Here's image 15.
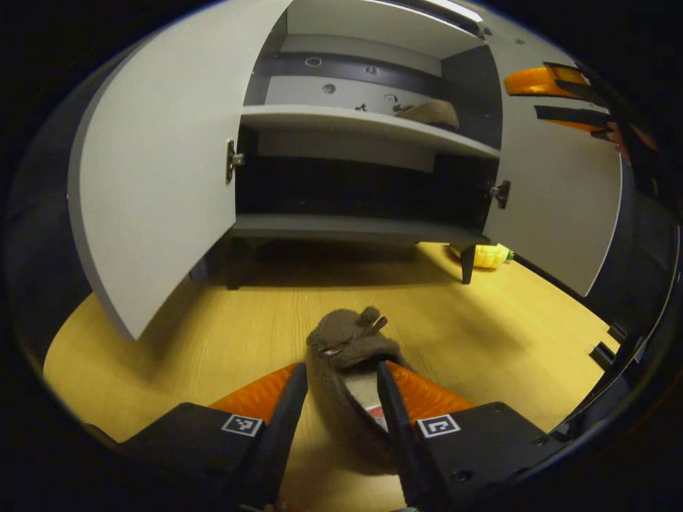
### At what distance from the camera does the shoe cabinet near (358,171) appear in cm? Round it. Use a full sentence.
Measured from the camera, the shoe cabinet near (358,171) is 58 centimeters away.

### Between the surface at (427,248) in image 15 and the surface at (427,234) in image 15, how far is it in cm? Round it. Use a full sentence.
The estimated distance from the surface at (427,248) in image 15 to the surface at (427,234) in image 15 is 27 centimeters.

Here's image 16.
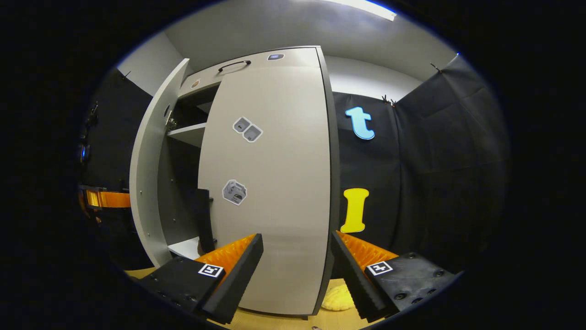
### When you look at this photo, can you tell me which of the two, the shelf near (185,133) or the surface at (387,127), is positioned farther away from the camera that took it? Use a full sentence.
In terms of distance to the camera, between the shelf near (185,133) and the surface at (387,127) the larger belongs to the surface at (387,127).

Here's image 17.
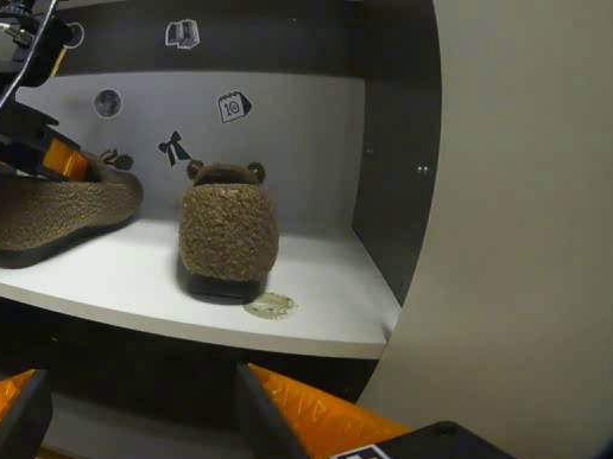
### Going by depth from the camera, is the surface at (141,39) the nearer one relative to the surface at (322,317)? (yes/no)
No.

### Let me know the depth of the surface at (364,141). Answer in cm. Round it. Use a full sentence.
Measured from the camera, the surface at (364,141) is 46 centimeters away.

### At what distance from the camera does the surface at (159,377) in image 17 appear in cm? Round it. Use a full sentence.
Relative to the camera, the surface at (159,377) in image 17 sits at a depth of 40 centimeters.

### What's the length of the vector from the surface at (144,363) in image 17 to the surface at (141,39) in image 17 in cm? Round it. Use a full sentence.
The segment joining the surface at (144,363) in image 17 and the surface at (141,39) in image 17 has a length of 48 centimeters.

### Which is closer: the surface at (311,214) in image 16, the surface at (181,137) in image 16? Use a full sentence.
Of the surface at (311,214) in image 16 and the surface at (181,137) in image 16, the camera is closer to the surface at (311,214) in image 16.

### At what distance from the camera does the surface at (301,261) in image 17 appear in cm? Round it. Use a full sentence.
Measured from the camera, the surface at (301,261) in image 17 is 36 centimeters away.

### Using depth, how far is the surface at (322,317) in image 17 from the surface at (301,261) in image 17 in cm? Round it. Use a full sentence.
The surface at (322,317) in image 17 and the surface at (301,261) in image 17 sit about 11 centimeters from each other.

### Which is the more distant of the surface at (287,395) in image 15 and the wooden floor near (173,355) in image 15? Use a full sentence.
Of the surface at (287,395) in image 15 and the wooden floor near (173,355) in image 15, the camera is farther from the wooden floor near (173,355) in image 15.

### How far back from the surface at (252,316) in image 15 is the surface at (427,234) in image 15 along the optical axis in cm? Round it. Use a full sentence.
Relative to the camera, the surface at (427,234) in image 15 is deeper than the surface at (252,316) in image 15 by 8 centimeters.

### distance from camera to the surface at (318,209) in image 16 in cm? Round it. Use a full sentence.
The surface at (318,209) in image 16 is at a depth of 24 centimeters.

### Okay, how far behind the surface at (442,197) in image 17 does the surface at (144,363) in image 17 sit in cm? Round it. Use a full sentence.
Along the viewing axis, the surface at (144,363) in image 17 lies beyond the surface at (442,197) in image 17 by 23 centimeters.

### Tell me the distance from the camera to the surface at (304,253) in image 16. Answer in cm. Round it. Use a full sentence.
The surface at (304,253) in image 16 has a depth from the camera of 23 centimeters.

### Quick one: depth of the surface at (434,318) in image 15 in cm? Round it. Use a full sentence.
Seen from the camera, the surface at (434,318) in image 15 lies at a depth of 32 centimeters.

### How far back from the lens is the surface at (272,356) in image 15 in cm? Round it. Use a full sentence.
In camera coordinates, the surface at (272,356) in image 15 has a depth of 23 centimeters.

